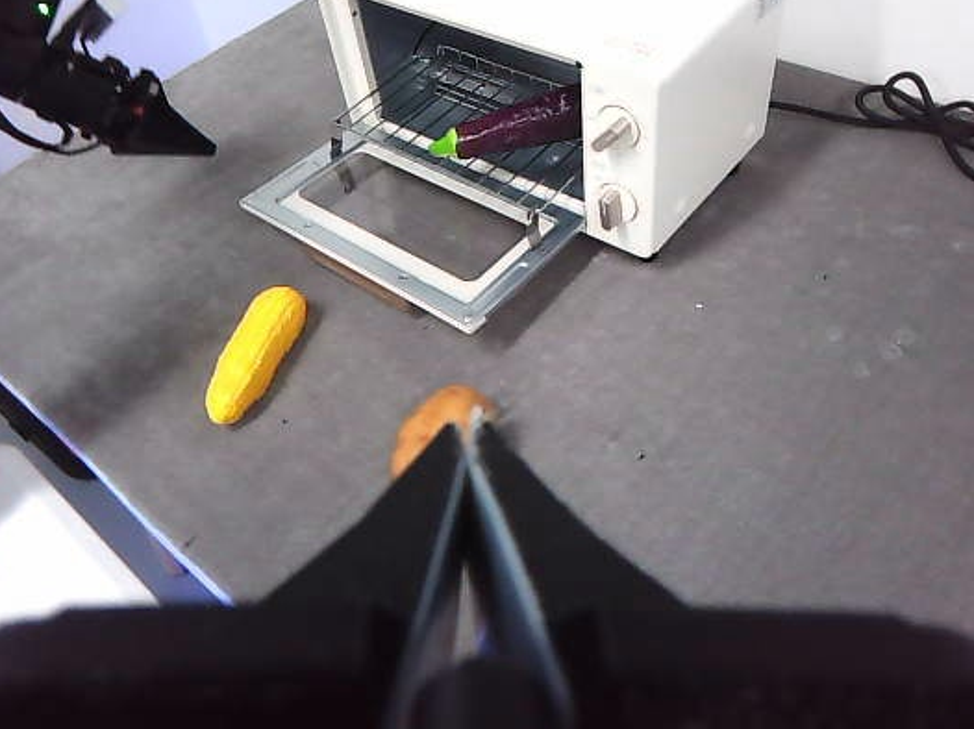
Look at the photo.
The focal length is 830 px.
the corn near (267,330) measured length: 128 mm.
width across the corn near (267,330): 44 mm.
